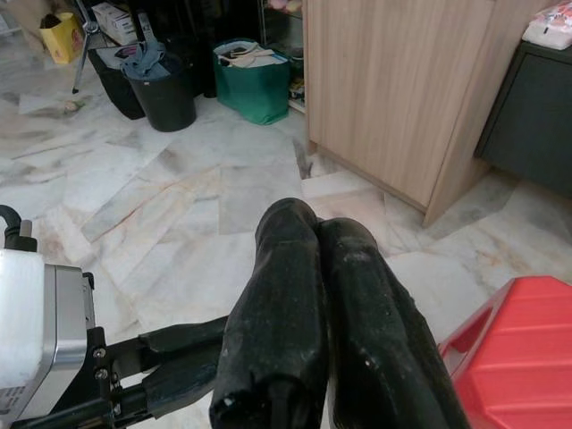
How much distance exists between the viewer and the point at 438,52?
0.858 metres

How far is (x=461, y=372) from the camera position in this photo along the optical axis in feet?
1.619

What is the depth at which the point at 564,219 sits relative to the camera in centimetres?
121.3

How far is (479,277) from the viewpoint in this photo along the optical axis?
3.529ft

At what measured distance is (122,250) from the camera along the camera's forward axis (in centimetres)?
124.4

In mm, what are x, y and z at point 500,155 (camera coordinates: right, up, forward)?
(638, 163, 1052)

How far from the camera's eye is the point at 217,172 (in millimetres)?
1494

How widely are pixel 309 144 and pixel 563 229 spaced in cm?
93.1

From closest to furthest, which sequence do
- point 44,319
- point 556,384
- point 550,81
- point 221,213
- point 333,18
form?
point 44,319, point 556,384, point 550,81, point 333,18, point 221,213

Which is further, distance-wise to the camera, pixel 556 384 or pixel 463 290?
pixel 463 290

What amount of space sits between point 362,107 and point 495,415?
0.904 metres

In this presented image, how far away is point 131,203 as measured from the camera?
1406 mm

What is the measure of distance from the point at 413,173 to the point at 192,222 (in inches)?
30.50

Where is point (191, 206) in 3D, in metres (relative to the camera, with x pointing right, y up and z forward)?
(-0.348, 0.017, 1.365)

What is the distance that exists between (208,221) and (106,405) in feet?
3.909

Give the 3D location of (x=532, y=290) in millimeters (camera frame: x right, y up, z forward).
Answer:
(390, -123, 562)

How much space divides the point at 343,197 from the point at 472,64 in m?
0.633

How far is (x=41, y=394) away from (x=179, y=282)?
107.4 centimetres

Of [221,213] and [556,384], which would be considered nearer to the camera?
[556,384]

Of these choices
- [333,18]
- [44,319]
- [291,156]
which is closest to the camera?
[44,319]

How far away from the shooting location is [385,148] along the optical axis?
1.158 m

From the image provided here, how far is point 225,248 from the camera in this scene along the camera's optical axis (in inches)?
47.79

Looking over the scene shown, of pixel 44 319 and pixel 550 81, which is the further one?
pixel 550 81
